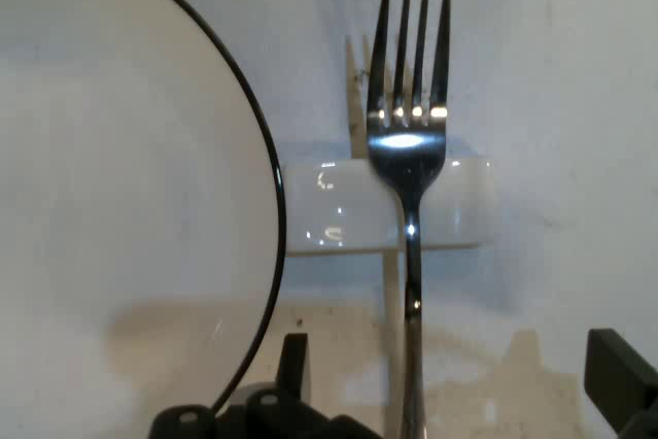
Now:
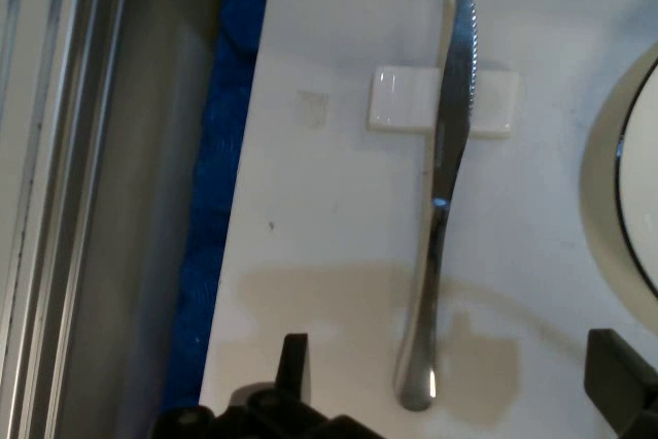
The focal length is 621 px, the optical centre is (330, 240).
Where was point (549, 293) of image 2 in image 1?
out of view
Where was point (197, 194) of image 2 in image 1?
out of view
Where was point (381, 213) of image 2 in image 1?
out of view
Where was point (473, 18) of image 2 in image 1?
out of view
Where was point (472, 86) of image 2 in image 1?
out of view
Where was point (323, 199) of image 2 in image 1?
out of view
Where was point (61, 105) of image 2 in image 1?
out of view
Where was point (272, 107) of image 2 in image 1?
out of view
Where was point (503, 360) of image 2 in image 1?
out of view
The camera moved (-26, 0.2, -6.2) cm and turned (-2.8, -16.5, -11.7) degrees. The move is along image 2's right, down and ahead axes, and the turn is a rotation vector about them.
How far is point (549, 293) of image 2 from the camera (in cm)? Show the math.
Match in image 1: out of view, so can't triangulate
Depth by eye ≈ 32.7 cm
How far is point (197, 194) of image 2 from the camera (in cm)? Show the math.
Match in image 1: out of view, so can't triangulate
Depth by eye ≈ 61.4 cm
